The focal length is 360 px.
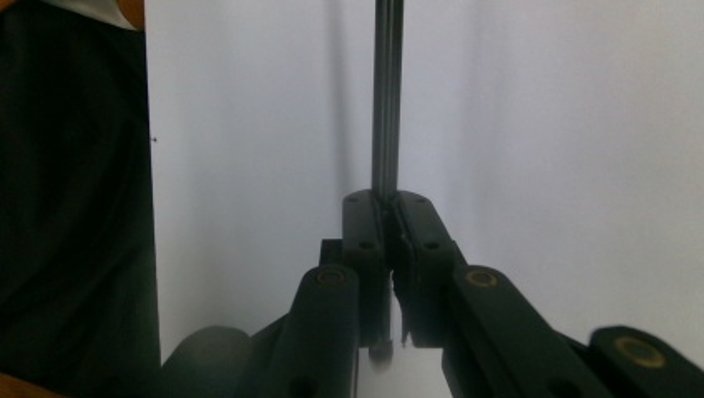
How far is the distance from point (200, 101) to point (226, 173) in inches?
1.43

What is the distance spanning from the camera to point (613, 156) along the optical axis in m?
0.161

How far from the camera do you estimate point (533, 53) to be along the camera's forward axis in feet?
0.532

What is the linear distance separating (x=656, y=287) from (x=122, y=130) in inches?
11.99

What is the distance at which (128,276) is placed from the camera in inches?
8.82

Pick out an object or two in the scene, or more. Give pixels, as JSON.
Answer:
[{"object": "pen", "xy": [386, 100]}]

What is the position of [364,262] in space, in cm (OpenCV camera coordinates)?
(0.3, 1.4, 7.6)

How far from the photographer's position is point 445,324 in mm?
77

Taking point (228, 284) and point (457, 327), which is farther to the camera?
point (228, 284)

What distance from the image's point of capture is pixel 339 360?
5.0 cm

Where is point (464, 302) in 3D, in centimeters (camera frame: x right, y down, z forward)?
(2.0, 1.8, 6.3)

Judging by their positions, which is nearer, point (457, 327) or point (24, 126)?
point (457, 327)

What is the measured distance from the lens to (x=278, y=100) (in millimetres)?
169

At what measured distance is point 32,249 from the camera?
0.205 metres

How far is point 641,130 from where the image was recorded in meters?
0.160

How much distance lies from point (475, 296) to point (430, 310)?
0.57 inches

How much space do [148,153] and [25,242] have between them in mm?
82
